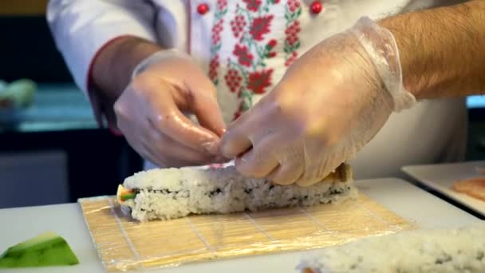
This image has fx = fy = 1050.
> Tell me how wide the latex glove at (321, 108) is. Measure in cm. Leave out the unit.
8.0
> Looking at this photo, what's the depth of the latex glove at (321, 108)? Measure in cm. Leave out the unit.
77.6
> I'd like the real length of the long sushi roll at (220, 192), please. Measure in cm. Leave out the unit.
18.9
